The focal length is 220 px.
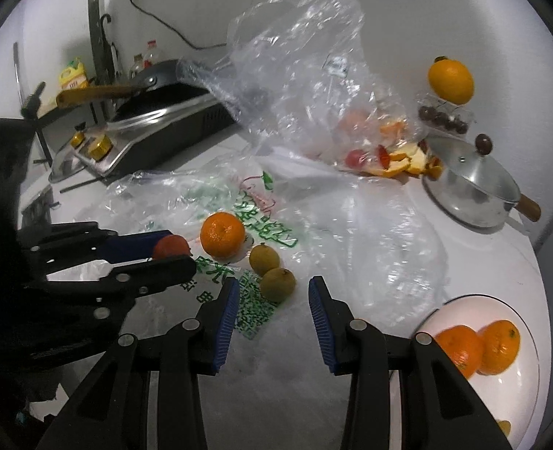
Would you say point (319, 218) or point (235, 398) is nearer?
point (235, 398)

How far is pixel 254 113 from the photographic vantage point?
322 mm

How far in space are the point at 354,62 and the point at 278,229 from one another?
0.239 meters

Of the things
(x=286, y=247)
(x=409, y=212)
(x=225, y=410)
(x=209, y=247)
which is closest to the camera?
(x=225, y=410)

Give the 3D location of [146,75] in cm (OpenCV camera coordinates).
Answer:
(-29.2, -33.7, 35.8)

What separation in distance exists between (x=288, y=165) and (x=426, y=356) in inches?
7.68

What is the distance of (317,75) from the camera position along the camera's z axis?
0.240 m

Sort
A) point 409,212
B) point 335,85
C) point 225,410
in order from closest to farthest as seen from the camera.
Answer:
1. point 225,410
2. point 409,212
3. point 335,85

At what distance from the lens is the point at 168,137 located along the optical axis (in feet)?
0.996

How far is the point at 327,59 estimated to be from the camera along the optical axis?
0.747 feet

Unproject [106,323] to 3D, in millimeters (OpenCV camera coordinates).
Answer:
(-69, 40, 65)

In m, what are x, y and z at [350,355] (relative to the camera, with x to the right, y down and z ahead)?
(0.026, 0.046, 0.066)

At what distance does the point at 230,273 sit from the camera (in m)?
0.189

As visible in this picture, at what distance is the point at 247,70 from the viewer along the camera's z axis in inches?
9.35

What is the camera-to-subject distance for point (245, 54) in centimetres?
21.9

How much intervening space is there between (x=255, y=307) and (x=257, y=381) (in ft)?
0.192

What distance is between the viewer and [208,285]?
0.590 ft

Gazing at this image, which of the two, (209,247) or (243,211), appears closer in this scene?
(209,247)

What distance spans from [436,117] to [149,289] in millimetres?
488

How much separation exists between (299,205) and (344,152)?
0.117m

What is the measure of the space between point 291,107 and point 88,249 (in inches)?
10.48

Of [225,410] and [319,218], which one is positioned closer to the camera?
[225,410]

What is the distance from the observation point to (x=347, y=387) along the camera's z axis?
115 millimetres
